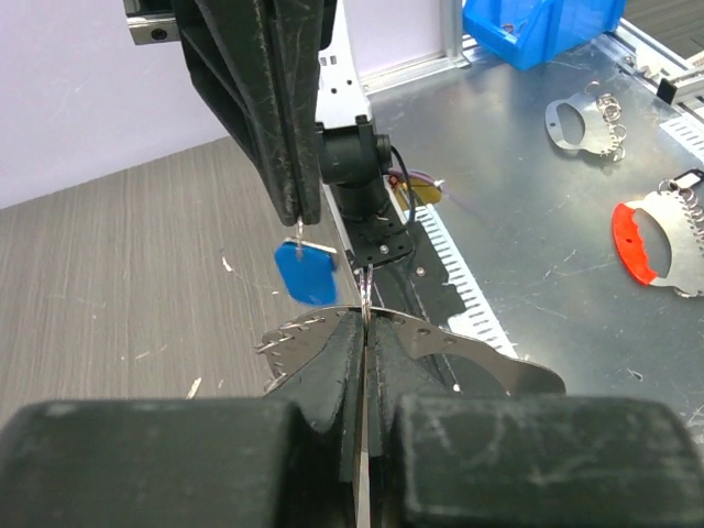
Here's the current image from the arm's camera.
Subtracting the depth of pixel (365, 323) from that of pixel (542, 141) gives 52.6 cm.
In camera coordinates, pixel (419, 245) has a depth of 58.5 cm.
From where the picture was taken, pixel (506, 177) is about 63.0 cm away.
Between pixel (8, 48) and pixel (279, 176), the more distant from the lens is pixel (8, 48).
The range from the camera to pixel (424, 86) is 79.3 cm.
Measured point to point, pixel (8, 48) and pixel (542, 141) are 74.7 cm apart.
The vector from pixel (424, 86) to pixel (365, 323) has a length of 74.1 cm.
